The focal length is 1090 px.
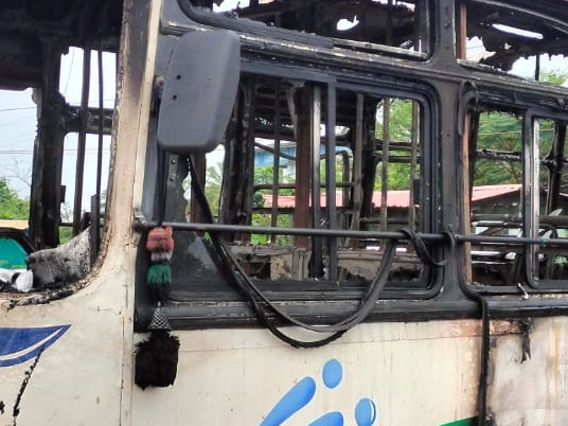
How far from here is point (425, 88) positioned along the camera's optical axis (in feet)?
11.8

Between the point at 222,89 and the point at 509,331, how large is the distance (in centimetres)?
163

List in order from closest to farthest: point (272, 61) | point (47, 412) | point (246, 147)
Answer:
point (47, 412)
point (272, 61)
point (246, 147)

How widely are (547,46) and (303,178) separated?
5.22ft

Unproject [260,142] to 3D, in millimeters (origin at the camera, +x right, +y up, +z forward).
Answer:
(-81, 243, 3800)

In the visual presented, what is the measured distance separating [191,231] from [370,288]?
69 cm

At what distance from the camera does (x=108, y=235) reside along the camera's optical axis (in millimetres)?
2812

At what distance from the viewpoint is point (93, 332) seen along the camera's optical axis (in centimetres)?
271

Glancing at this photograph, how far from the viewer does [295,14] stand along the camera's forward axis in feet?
11.7

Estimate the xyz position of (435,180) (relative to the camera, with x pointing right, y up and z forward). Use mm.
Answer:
(506, 107, 3636)

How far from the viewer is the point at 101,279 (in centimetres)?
275

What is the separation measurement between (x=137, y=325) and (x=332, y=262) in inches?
31.1

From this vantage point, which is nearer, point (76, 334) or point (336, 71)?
point (76, 334)

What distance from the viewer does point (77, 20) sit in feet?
13.4

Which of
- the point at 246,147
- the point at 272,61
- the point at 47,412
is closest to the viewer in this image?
the point at 47,412

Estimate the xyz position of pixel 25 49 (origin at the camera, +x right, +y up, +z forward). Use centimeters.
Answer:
(-97, 62, 420)

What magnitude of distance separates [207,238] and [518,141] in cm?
162

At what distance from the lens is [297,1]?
11.9 feet

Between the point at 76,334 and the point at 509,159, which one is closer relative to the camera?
the point at 76,334

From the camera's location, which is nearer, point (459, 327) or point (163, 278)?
point (163, 278)

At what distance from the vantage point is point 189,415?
2911 mm

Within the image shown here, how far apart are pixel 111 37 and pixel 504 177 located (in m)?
1.85

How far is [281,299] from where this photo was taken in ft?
10.5
